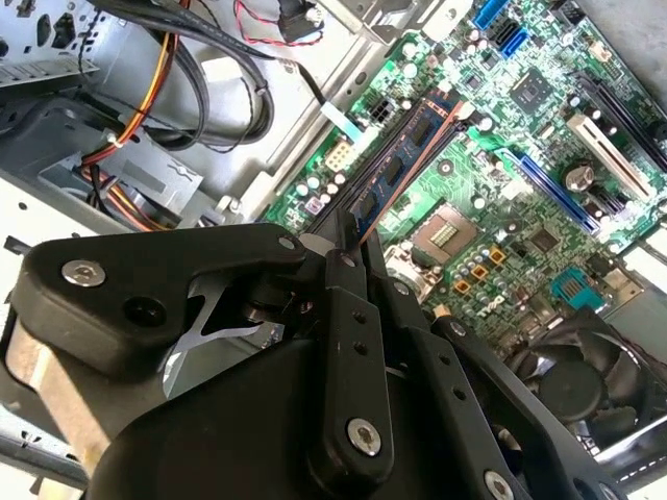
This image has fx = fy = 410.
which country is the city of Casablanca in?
Morocco

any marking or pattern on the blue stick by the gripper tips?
It has a row of dark rectangular chips along its blue face.

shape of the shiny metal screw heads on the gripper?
round

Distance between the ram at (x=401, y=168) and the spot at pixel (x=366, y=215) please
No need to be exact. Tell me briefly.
About 20mm, straight-line.

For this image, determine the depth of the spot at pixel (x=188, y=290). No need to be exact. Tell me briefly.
Roughly 78mm from the viewpoint.

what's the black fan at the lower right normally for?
It moves air through the computer to keep the parts cool.

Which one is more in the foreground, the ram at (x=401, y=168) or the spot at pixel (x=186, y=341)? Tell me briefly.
Should be the spot at pixel (x=186, y=341).

